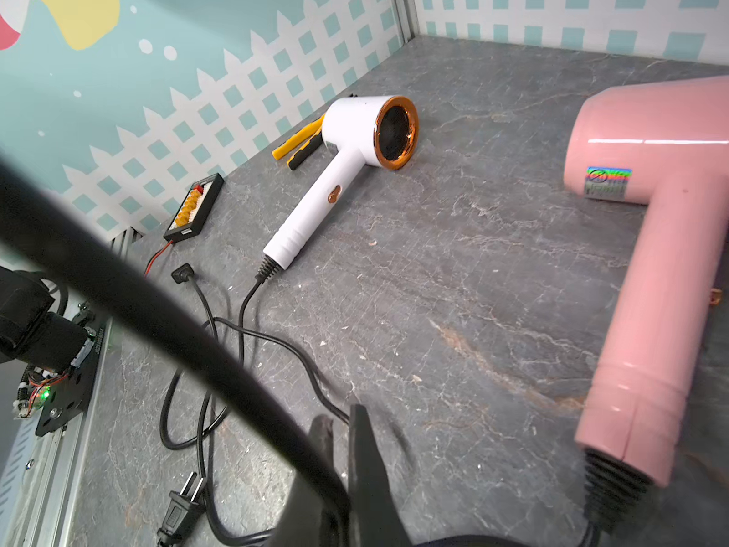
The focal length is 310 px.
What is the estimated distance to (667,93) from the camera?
0.212 metres

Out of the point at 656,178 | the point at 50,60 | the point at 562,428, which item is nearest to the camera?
the point at 562,428

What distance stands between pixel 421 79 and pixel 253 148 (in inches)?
14.57

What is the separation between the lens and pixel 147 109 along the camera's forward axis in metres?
0.520

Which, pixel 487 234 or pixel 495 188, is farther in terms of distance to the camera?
pixel 495 188

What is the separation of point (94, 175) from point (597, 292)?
0.768 metres

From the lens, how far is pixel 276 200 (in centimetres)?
45.0

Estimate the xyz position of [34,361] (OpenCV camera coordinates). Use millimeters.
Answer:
(-417, 105, 347)

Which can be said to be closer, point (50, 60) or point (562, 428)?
point (562, 428)

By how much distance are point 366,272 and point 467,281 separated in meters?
0.094

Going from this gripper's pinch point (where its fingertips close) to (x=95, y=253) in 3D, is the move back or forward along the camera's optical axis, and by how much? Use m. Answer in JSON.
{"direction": "back", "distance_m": 0.062}

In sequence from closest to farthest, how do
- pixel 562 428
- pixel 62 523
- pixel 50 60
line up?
pixel 562 428 → pixel 62 523 → pixel 50 60

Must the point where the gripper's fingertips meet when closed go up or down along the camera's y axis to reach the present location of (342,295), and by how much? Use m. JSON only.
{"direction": "up", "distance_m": 0.029}

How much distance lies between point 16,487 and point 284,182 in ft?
1.539

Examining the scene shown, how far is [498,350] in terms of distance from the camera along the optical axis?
225 mm

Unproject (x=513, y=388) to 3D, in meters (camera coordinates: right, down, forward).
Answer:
(0.094, 0.069, 0.210)

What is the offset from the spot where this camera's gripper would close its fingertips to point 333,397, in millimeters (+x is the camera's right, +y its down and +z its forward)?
(-17, 44, 150)

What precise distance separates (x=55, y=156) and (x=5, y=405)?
391mm

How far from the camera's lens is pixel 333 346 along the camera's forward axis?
272 mm

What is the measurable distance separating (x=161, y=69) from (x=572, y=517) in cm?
73.2

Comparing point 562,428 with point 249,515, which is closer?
point 562,428

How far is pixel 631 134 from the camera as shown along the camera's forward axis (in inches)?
8.45

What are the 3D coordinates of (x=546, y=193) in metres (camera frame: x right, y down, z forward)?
(0.158, -0.067, 0.287)

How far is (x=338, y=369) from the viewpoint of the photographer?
0.844 feet

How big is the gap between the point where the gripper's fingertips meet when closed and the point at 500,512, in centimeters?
13.7

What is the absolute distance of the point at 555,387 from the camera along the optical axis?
20.3cm

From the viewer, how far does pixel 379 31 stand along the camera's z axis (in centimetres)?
64.7
